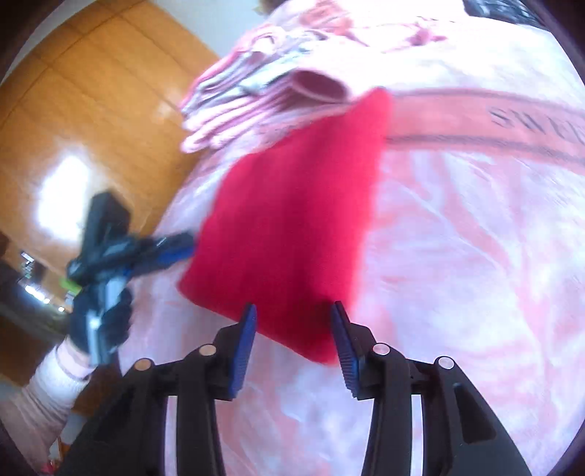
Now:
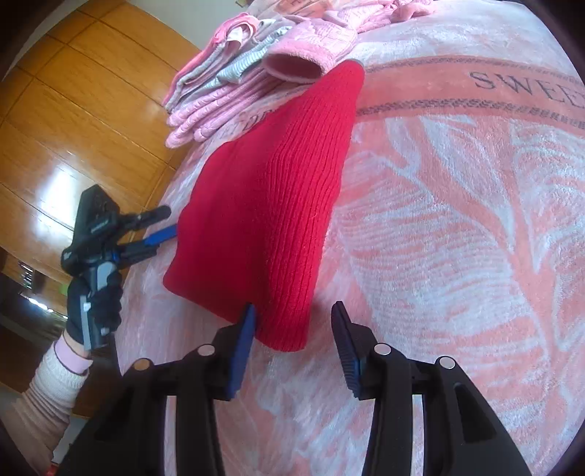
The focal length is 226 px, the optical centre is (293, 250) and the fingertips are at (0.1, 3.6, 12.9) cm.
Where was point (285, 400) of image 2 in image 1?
[312, 409]
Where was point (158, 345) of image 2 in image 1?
[170, 350]
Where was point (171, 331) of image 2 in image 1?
[186, 338]
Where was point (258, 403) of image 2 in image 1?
[281, 411]
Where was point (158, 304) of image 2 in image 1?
[170, 310]
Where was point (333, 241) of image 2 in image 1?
[363, 265]
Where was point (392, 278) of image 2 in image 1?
[414, 300]
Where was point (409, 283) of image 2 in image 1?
[428, 306]
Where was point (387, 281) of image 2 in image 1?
[410, 303]
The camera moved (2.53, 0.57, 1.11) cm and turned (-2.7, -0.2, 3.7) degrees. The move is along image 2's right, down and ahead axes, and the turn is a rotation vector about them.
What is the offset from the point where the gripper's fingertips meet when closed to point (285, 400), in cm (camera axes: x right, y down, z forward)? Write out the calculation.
Same point in image 1: (312, 409)
Lens distortion: too large to triangulate
Depth by eye ≈ 12.6 cm
Right of the camera ≈ -0.5 cm
Down from the camera ≈ 10.0 cm
Offset = (right, down, depth) - fingertips = (-0.5, 10.0, 12.6) - (0.1, 3.6, 12.9) = (-0.6, 6.4, -0.3) cm
Is that point where the fingertips would close? no
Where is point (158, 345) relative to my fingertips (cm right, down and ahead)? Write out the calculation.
Same point in image 1: (170, 350)
Lens distortion: too large to triangulate
Depth by eye ≈ 23.5 cm
Right of the camera ≈ -17.4 cm
Down from the camera ≈ 12.3 cm
Offset = (right, down, depth) - fingertips = (-17.4, 12.3, 23.5) - (0.1, 3.6, 12.9) = (-17.5, 8.7, 10.6) cm
Is that point where the fingertips would close? no
